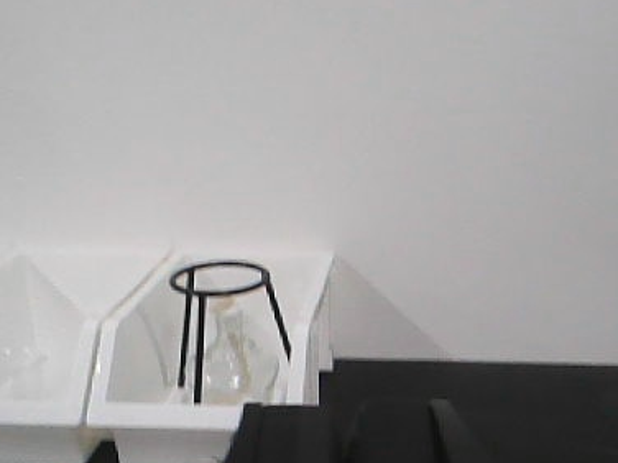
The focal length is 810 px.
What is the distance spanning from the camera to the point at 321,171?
0.750 metres

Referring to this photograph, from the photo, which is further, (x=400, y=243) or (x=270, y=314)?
(x=400, y=243)

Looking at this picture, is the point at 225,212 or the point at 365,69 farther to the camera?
the point at 225,212

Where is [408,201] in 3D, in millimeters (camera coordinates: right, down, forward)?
(92, -28, 747)

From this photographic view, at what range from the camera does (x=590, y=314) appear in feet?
2.475

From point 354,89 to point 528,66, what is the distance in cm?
15.2

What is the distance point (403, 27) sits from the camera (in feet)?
2.316

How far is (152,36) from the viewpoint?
73.5 cm

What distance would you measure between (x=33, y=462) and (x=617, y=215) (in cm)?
53.0

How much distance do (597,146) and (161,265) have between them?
403 millimetres

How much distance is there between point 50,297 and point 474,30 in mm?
469

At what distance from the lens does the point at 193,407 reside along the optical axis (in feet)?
1.903

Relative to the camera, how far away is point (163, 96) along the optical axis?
0.748m

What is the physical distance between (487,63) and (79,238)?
0.416 m

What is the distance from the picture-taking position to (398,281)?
77.0 centimetres

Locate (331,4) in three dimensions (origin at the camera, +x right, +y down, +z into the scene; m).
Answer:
(0.019, -0.197, 0.708)

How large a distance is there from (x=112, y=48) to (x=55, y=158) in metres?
0.119

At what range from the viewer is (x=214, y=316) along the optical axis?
0.650 metres

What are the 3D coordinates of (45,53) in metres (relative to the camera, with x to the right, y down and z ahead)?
(-0.237, -0.160, 0.751)

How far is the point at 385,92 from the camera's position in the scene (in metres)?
0.723

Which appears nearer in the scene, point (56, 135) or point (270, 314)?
point (270, 314)
